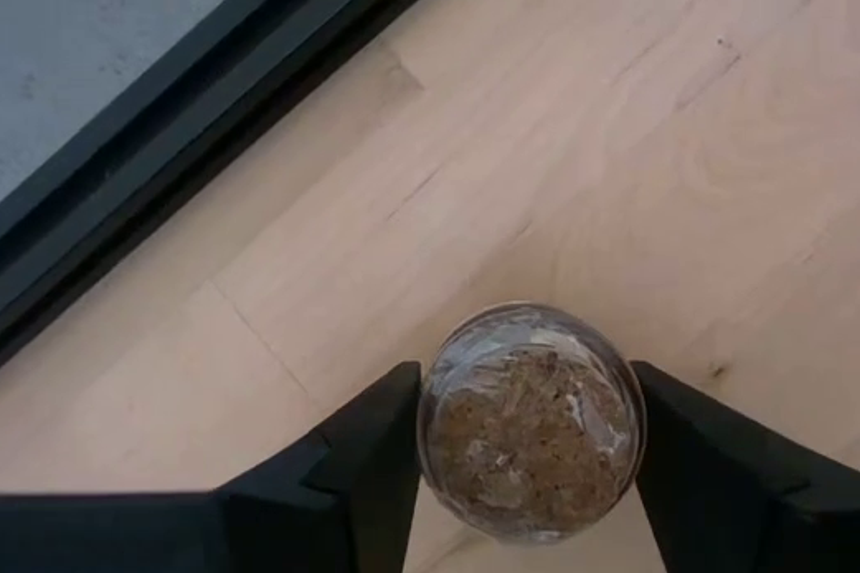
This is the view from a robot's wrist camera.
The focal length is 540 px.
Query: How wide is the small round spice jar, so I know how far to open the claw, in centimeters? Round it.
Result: 4 cm
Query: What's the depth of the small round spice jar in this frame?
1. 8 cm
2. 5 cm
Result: 1. 8 cm
